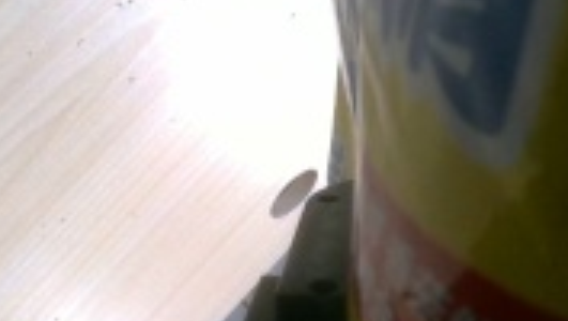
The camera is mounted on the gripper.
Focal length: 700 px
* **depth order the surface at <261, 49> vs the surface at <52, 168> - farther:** The surface at <261, 49>.
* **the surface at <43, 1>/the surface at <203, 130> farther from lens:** The surface at <203, 130>.
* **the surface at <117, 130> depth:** 38.0 cm.
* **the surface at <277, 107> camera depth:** 50.3 cm.
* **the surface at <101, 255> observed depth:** 46.8 cm.
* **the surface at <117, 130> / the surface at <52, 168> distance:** 3.7 cm.
